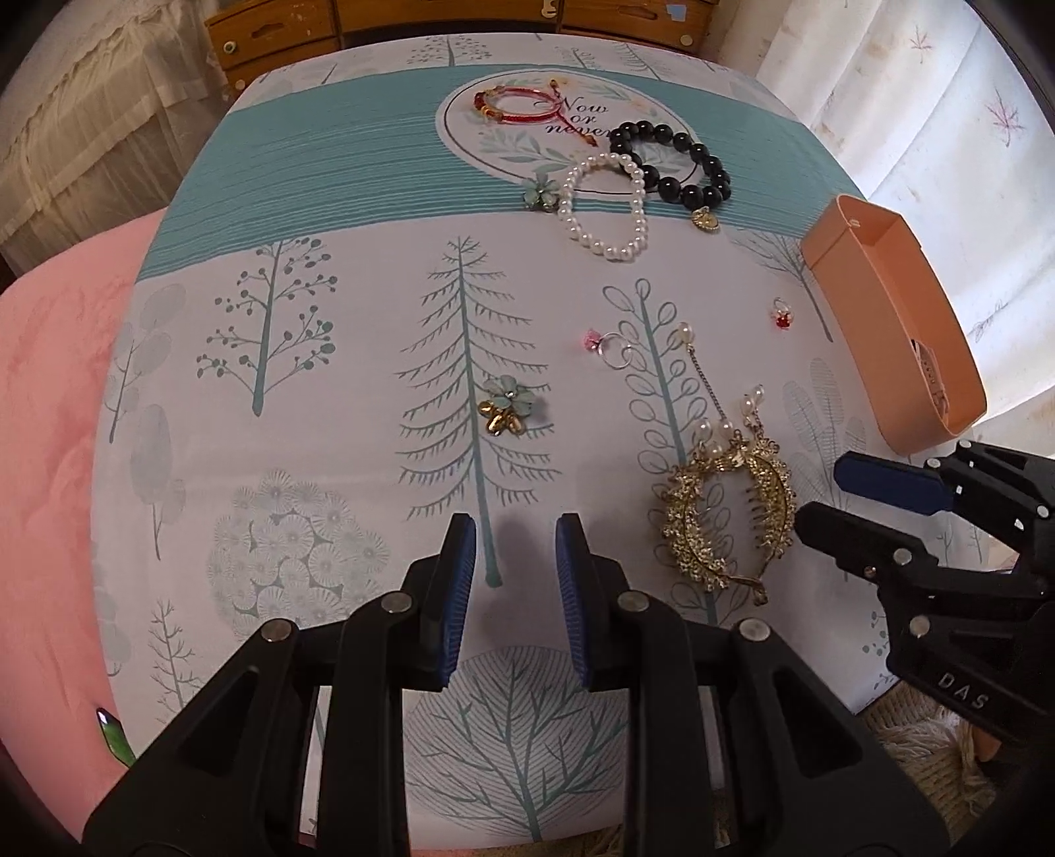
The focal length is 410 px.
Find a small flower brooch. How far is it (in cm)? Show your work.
Location: (511, 400)
Endpoints: (499, 434), (512, 375)
Apparent size = √((512 − 499)² + (434 − 375)²) = 60 px
Real size ≈ 2.6 cm
Distance from the camera = focal length × real size ÷ apparent size = 410 × 2.6 ÷ 60 = 17.8 cm
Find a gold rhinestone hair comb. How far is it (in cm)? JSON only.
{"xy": [723, 450], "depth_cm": 16.4}
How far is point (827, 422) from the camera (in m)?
0.174
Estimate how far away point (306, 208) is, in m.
0.200
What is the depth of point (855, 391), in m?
0.182
